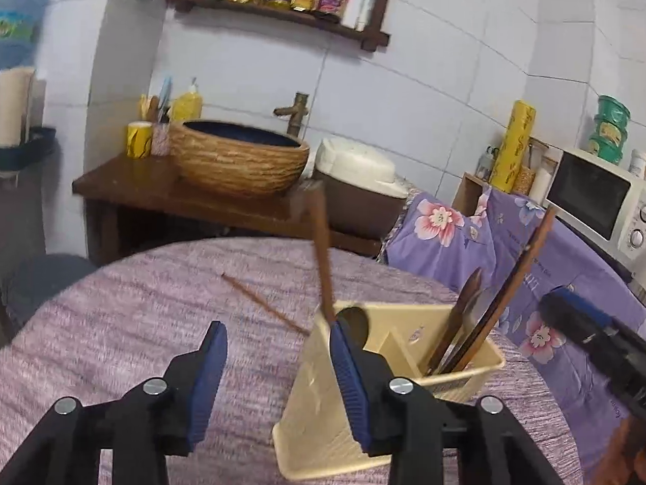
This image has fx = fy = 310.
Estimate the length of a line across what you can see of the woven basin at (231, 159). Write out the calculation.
Physical size ≈ 33.2 cm
Opposite edges: (170, 146), (300, 173)
Apparent size = √((300 − 170)² + (173 − 146)²) = 133 px
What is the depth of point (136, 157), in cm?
89.4
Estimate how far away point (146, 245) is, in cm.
88.4
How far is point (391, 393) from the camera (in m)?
0.07
